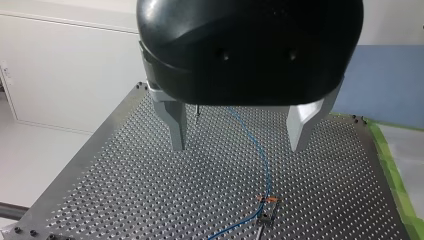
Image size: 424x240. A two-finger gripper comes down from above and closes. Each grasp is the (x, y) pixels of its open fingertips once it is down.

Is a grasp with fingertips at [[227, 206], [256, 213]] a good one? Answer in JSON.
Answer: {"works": false, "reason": "finger_hits_object"}

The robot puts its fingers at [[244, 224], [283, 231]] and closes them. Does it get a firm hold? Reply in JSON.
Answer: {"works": true}

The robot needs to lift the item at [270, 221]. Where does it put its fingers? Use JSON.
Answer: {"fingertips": [[250, 216], [279, 224]]}

